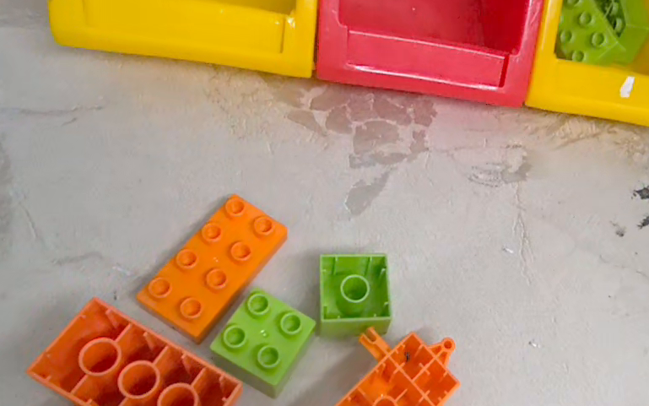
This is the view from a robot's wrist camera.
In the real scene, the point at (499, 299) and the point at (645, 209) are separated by 12.4 cm, point to point.
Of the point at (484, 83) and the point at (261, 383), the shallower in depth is the point at (261, 383).
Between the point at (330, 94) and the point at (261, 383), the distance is 16.7 cm.
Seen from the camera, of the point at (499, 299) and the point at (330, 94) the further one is the point at (330, 94).
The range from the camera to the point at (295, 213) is 31.1 cm.
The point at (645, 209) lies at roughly 32.5 cm from the camera.
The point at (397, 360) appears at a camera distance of 25.5 cm.
